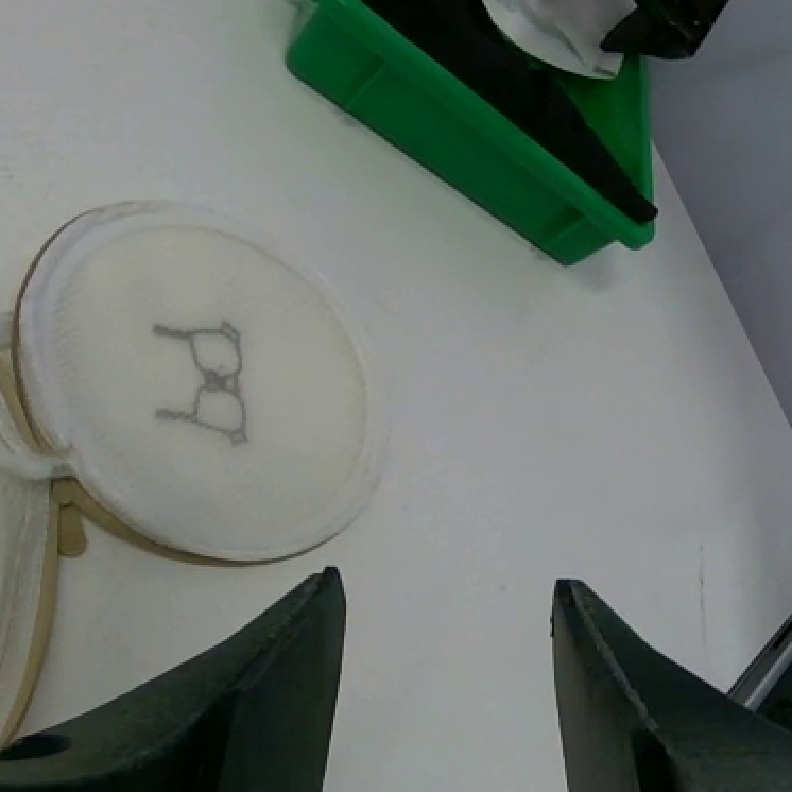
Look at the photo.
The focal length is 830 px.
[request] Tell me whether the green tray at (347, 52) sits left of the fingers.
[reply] yes
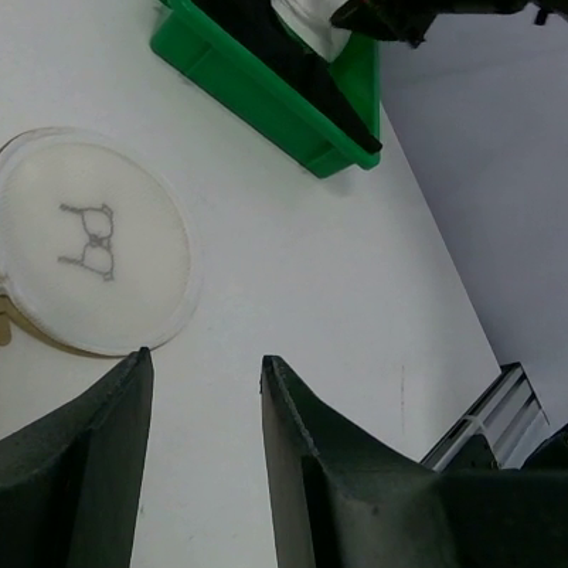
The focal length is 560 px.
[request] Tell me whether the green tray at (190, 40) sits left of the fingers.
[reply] yes
